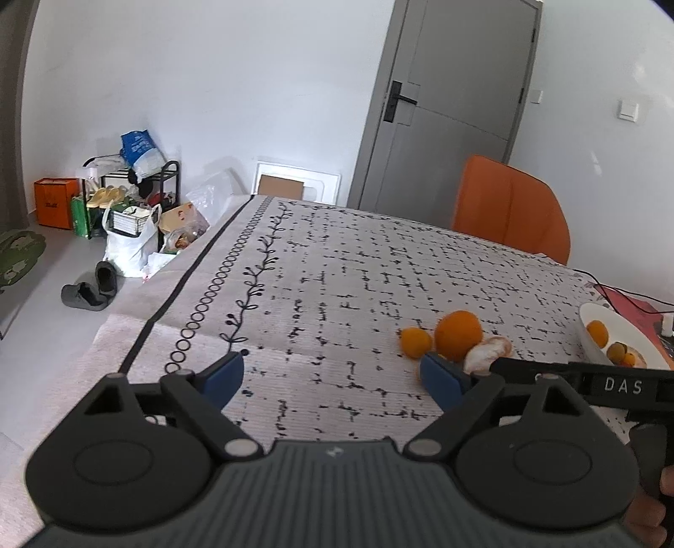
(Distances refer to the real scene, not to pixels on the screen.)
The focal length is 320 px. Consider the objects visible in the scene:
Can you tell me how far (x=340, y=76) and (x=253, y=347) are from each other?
5.259ft

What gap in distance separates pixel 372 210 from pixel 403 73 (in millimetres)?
805

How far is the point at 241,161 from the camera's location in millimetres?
1597

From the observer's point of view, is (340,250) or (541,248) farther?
(541,248)

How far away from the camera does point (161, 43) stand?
1181 millimetres

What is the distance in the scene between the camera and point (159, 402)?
0.08m

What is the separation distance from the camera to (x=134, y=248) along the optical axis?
1312mm

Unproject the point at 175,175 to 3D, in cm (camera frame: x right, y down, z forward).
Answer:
(-91.6, -61.2, 157.0)

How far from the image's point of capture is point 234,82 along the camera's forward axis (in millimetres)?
1368

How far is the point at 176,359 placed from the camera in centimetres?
18.5

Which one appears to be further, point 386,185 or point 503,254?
point 386,185

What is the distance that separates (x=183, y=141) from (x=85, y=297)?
1.00 meters

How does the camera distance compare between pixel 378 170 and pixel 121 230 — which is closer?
pixel 121 230

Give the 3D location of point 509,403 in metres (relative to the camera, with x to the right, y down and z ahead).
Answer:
(0.053, 0.037, 0.079)

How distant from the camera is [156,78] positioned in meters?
1.30

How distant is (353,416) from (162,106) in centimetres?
191.2

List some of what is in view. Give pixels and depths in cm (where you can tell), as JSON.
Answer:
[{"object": "plate", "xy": [613, 320]}, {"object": "orange chair", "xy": [512, 209], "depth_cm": 80.8}, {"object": "black cable", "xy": [606, 296]}]

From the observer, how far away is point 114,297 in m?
1.24
